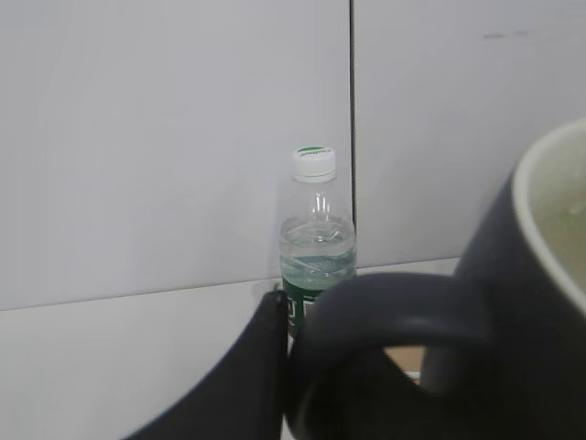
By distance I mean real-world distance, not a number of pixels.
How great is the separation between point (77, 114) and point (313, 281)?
247 mm

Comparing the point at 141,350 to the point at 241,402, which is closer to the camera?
the point at 241,402

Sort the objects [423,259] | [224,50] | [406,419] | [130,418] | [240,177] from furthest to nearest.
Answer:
[423,259] → [240,177] → [224,50] → [130,418] → [406,419]

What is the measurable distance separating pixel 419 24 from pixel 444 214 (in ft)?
0.623

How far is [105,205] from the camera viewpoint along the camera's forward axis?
424 mm

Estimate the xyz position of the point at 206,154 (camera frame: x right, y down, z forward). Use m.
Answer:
(-0.080, -0.046, 0.414)

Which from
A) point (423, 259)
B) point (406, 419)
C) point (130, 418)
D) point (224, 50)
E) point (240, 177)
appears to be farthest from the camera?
point (423, 259)

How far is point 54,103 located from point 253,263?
0.232m

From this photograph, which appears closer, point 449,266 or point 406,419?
point 406,419

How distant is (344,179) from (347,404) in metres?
0.376

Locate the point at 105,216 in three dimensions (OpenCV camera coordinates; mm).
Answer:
(-177, 11, 428)

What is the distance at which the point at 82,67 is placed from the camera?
1.219 ft

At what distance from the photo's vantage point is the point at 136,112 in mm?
392

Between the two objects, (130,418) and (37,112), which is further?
(37,112)

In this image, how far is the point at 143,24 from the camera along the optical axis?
363mm

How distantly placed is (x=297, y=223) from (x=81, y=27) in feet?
0.758

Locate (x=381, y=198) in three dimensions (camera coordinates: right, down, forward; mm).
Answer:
(89, -6, 452)

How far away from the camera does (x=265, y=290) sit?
456 millimetres

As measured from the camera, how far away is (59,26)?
14.06 inches

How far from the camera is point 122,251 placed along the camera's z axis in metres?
0.445

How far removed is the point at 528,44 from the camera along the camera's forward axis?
403mm

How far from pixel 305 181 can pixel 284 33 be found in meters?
0.145

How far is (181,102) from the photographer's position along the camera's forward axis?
392 millimetres
